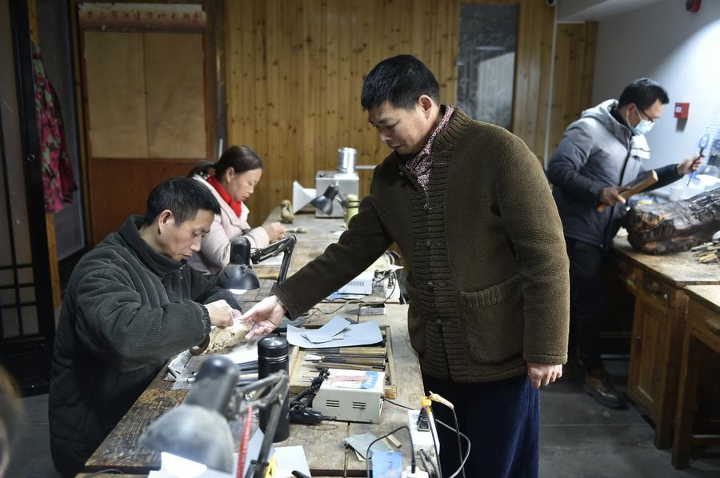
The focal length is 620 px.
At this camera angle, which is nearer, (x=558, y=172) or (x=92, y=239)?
(x=558, y=172)

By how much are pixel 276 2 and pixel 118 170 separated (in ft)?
7.29

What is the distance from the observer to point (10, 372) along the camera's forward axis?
3492 mm

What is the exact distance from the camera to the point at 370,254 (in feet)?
6.63

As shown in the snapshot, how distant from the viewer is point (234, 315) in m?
2.05

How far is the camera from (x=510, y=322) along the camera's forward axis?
67.9 inches

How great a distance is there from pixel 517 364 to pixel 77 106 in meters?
5.49

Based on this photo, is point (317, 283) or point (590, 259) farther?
point (590, 259)

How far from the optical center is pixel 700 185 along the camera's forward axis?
378 centimetres

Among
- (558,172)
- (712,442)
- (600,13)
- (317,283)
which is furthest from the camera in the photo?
(600,13)

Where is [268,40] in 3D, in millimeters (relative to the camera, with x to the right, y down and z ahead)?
(-881, -1911, 5938)

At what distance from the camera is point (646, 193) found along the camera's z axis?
14.2ft

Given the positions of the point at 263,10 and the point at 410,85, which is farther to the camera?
the point at 263,10

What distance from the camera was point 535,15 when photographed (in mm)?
5867

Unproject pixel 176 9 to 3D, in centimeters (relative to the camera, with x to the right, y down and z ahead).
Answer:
(-171, -215, 576)

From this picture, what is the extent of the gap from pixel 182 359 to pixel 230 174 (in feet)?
5.68

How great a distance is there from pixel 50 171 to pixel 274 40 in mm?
2449

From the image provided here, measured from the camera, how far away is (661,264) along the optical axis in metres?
3.14

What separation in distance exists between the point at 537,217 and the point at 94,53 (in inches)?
212

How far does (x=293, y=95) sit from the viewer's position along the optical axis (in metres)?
6.05

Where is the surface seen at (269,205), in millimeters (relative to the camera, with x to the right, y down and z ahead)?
(-922, -337, 6270)

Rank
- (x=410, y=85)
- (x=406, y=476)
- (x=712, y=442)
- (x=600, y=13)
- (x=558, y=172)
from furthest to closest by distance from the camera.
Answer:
1. (x=600, y=13)
2. (x=558, y=172)
3. (x=712, y=442)
4. (x=410, y=85)
5. (x=406, y=476)

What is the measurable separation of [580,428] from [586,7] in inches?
142
